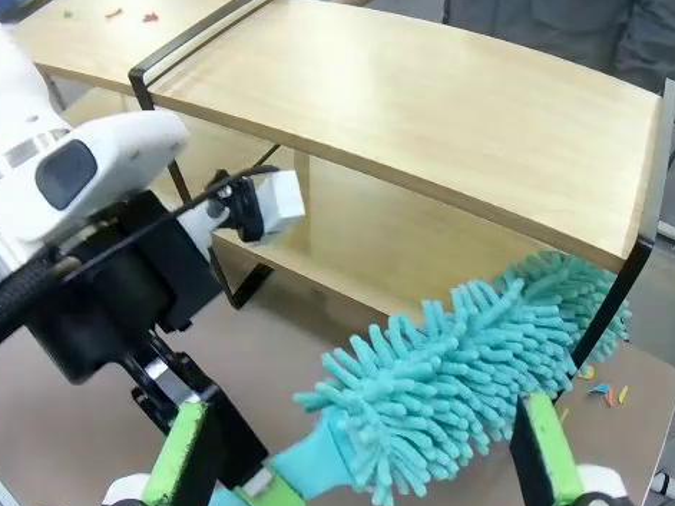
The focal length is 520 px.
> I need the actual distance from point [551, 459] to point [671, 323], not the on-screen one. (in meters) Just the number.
1.556
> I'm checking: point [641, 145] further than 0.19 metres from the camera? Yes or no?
yes
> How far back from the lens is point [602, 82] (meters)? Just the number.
0.385
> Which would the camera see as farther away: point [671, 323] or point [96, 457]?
point [671, 323]
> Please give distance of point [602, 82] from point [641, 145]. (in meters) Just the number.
0.085
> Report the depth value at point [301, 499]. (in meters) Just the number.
0.260
